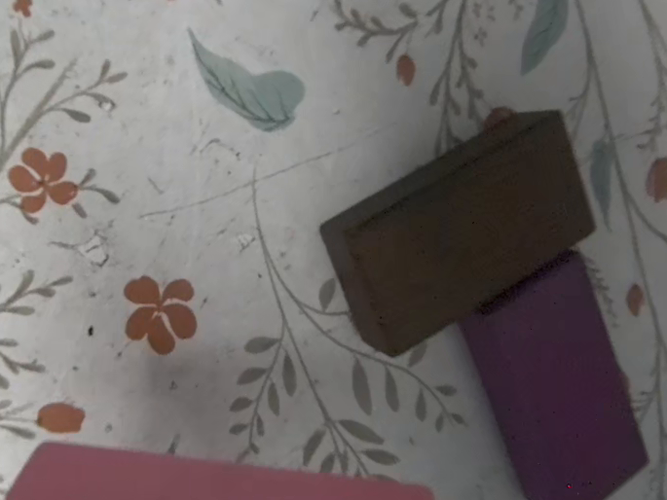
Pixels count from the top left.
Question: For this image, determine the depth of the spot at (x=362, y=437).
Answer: 164 mm.

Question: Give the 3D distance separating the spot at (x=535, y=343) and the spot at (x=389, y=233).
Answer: 47 mm.

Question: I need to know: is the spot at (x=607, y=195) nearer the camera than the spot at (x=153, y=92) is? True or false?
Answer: False.

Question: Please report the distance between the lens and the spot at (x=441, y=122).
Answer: 163 mm.

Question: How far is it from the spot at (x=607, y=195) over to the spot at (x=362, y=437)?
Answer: 89 mm.

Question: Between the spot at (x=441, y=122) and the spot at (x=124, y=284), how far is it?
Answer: 83 mm.

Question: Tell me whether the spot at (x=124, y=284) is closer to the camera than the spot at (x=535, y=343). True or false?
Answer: True.

